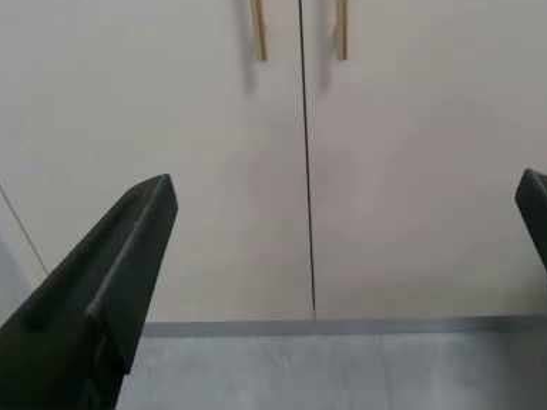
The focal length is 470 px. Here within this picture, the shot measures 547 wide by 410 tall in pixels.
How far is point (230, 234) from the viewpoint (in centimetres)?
65.6

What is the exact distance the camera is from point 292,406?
2.519ft

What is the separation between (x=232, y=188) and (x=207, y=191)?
34 millimetres

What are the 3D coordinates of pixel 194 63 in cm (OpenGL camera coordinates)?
(-8.3, 15.1, -50.0)

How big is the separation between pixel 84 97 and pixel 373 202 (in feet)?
1.22

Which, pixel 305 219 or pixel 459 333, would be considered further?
pixel 459 333

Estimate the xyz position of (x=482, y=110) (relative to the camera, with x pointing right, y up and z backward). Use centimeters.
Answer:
(24.2, 11.0, -51.2)

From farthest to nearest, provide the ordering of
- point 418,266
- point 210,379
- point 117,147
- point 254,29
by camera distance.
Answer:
point 210,379 > point 418,266 > point 117,147 > point 254,29

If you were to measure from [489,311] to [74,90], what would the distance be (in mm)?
690

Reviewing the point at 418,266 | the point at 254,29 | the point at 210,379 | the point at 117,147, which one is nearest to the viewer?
the point at 254,29

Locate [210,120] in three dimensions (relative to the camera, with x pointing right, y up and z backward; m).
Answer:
(-0.072, 0.098, -0.542)

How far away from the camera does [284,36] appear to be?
0.47m

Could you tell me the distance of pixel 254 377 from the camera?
82.0 cm

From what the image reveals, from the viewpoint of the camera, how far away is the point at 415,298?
0.73 meters

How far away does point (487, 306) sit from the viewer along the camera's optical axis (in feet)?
2.40

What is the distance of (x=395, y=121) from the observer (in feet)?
1.73

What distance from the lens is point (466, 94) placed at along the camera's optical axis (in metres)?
0.50

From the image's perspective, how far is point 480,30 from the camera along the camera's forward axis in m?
0.46

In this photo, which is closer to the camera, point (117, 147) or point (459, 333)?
point (117, 147)

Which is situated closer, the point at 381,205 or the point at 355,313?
the point at 381,205

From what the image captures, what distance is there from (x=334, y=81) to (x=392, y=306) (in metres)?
0.41

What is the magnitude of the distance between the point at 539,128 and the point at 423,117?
5.63 inches

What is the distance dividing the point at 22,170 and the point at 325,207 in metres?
0.39
